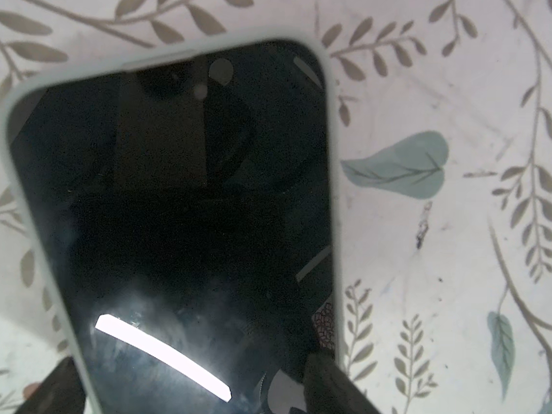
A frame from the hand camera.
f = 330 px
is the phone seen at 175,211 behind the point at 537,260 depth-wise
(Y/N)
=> N
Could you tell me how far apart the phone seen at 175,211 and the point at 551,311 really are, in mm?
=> approximately 134 mm
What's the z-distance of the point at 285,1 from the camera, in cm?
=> approximately 7.6 cm
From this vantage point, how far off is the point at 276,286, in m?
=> approximately 0.091 m
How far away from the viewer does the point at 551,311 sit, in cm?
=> approximately 14.0 cm
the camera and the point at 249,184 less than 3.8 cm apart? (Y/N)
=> N
